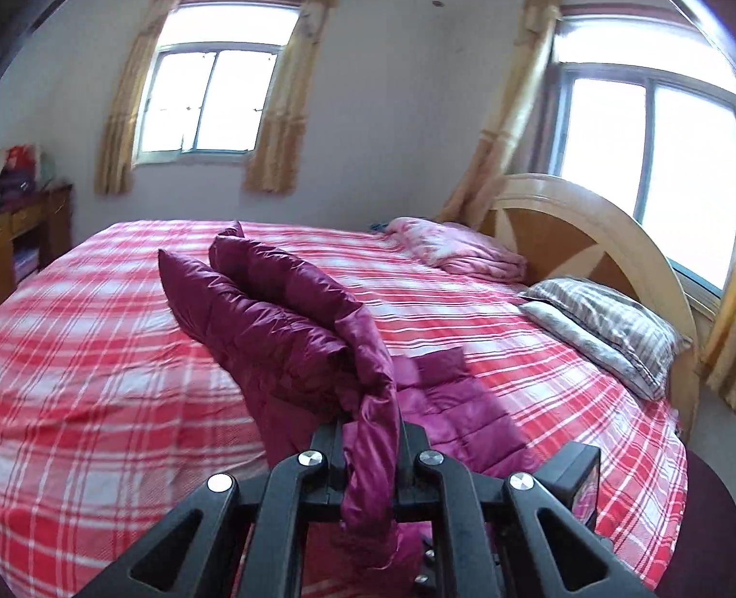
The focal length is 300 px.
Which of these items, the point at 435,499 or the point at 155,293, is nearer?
the point at 435,499

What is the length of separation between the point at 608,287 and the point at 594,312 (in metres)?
0.201

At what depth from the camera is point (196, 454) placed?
219mm

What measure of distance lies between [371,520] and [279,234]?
1.187m

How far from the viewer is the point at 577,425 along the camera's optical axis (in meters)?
0.357

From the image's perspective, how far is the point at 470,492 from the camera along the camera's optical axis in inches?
2.28

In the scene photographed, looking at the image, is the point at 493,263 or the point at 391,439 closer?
the point at 391,439

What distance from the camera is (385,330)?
1.800 feet

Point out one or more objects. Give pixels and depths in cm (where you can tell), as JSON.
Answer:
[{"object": "pink quilt", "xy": [460, 252], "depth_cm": 110.0}, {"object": "window", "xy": [214, 103]}, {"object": "big bed", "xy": [99, 401]}, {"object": "cluttered wooden dresser", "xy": [22, 233]}, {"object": "plaid bedspread", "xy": [99, 377]}, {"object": "striped pillow", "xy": [604, 324], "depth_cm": 64.3}]

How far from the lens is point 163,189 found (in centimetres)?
162.3

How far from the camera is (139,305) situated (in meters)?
0.430

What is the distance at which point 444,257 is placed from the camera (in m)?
1.083

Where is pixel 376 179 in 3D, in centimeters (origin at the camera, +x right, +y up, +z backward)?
(6.9, 93.0, -217.4)

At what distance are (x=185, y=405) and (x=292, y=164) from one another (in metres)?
1.934

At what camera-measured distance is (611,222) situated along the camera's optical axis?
816 mm

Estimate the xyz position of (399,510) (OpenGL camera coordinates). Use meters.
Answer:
(0.009, -0.056, -0.064)

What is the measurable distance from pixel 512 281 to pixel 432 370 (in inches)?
38.93

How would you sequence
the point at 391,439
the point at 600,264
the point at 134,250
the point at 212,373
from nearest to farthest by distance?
the point at 391,439, the point at 212,373, the point at 134,250, the point at 600,264
